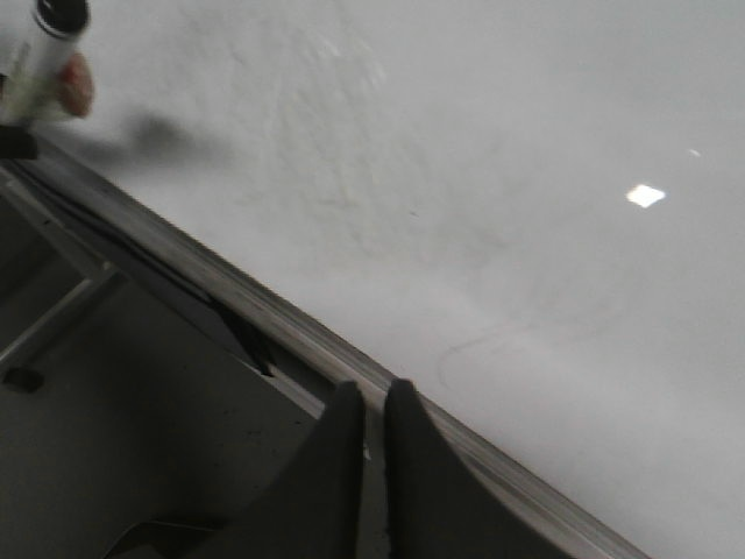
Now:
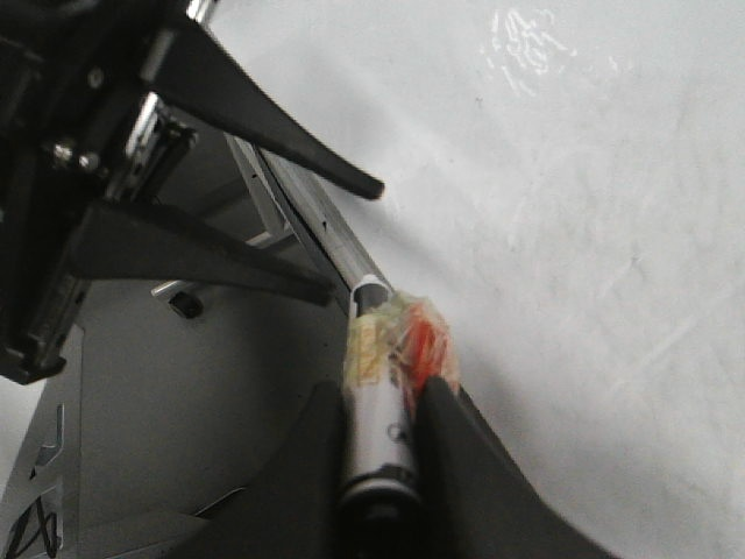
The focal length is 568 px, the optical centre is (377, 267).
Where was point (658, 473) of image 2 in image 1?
[306, 205]
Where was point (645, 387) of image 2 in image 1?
[277, 146]
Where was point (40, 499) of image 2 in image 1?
out of view
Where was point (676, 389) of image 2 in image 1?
[293, 136]
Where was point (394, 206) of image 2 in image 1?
hidden
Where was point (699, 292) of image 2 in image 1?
[279, 57]
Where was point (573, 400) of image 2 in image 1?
[244, 186]
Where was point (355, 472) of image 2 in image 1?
moved
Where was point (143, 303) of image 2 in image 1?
out of view
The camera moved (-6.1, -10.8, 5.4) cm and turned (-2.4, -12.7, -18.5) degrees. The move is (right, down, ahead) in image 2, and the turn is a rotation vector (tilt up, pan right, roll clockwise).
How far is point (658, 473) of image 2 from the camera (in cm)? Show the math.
In image 1: (306, 205)
Lens distortion: small
Corrected for the turn = (306, 205) rotated by (2.4, 12.7, 18.5) degrees = (458, 182)
Parallax in y = 182 - 473 = -291 px
Pixels from centre = 182 - 267 = -85 px
Depth = (focal length · move down - pixels from centre · move ahead) / parallax = (568 · (-10.8) - (-85) · 5.4) / (-291) = (-6134.4 - (-459)) / (-291) = -5675.4 / (-291) = 19.5 cm
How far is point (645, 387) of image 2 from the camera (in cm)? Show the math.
In image 1: (277, 146)
Lens distortion: small
Corrected for the turn = (277, 146) rotated by (2.4, 12.7, 18.5) degrees = (449, 117)
Parallax in y = 117 - 387 = -270 px
Pixels from centre = 117 - 267 = -150 px
Depth = (focal length · move down - pixels from centre · move ahead) / parallax = (568 · (-10.8) - (-150) · 5.4) / (-270) = (-6134.4 - (-810)) / (-270) = -5324.4 / (-270) = 19.7 cm
